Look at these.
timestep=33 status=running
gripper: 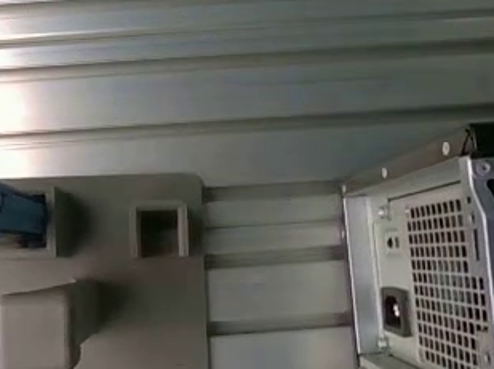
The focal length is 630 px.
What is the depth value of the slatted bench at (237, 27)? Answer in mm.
387 millimetres.
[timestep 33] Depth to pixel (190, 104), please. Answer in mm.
379 millimetres.
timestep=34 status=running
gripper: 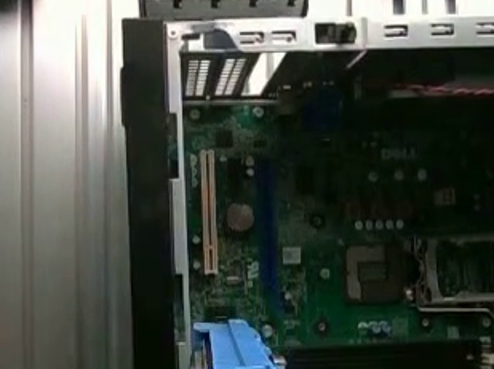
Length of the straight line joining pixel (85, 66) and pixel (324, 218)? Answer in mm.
205 millimetres.
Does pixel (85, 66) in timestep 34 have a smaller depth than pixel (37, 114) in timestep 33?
No.
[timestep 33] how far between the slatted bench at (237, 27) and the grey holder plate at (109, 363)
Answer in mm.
212 millimetres.
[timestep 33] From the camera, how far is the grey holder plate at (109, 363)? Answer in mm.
353 millimetres.
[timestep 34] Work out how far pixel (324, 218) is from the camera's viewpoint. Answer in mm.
453 millimetres.
